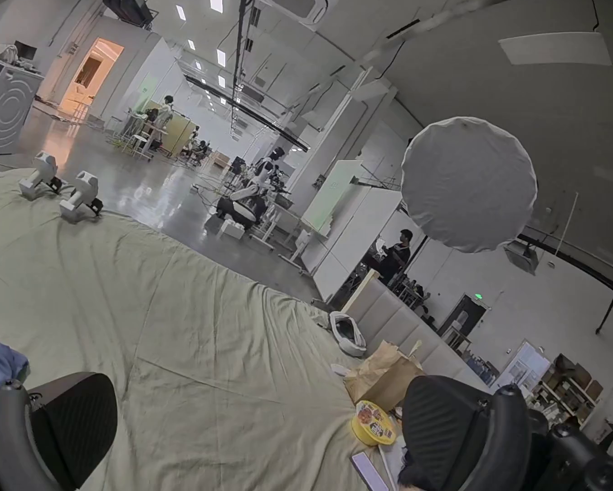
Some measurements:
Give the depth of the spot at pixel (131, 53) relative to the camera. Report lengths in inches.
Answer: It's about 171.8 inches away.
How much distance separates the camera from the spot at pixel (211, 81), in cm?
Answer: It's roughly 638.1 centimetres from the lens.
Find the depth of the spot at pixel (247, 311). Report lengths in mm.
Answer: Somewhere near 993 millimetres.
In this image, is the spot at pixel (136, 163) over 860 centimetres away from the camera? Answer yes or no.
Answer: no
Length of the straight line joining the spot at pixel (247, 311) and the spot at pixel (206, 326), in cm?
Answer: It comes to 26.9 centimetres.
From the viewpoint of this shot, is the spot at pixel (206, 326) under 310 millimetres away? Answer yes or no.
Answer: no
